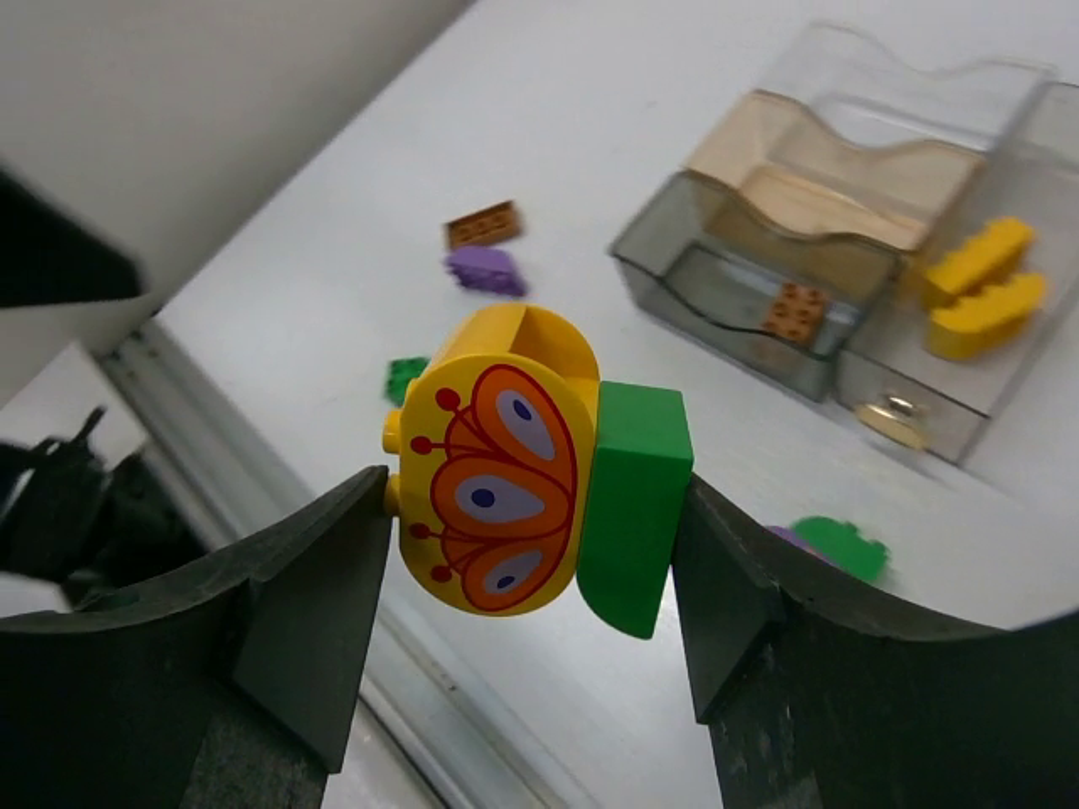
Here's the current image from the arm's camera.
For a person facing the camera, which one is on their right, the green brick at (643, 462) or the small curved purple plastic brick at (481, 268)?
the small curved purple plastic brick
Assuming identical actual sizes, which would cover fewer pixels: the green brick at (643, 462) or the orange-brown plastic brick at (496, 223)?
the orange-brown plastic brick
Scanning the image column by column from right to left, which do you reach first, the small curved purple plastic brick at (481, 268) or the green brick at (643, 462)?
the green brick
